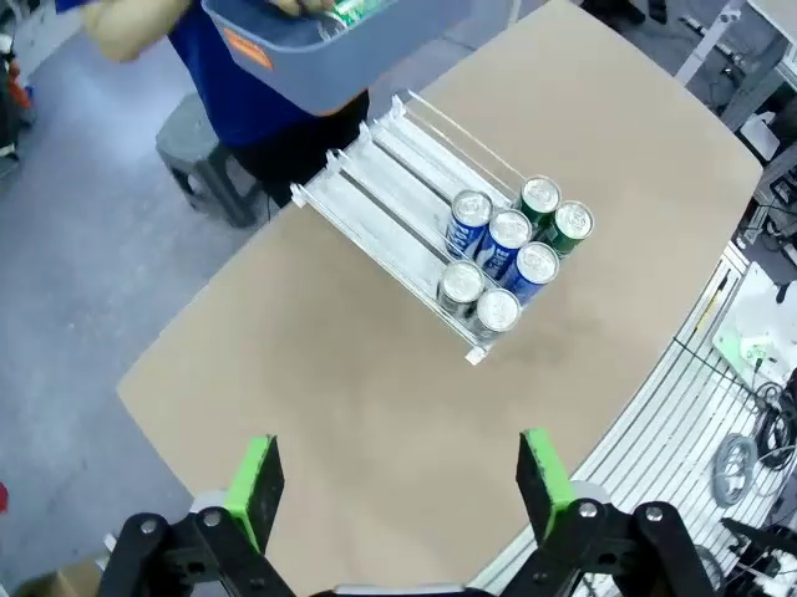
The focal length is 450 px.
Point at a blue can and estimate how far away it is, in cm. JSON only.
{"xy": [511, 229], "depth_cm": 52.6}
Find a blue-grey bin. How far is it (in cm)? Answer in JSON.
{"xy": [319, 74], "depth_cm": 35.6}
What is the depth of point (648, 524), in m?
0.084
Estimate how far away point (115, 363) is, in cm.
150.3
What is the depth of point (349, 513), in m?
0.590
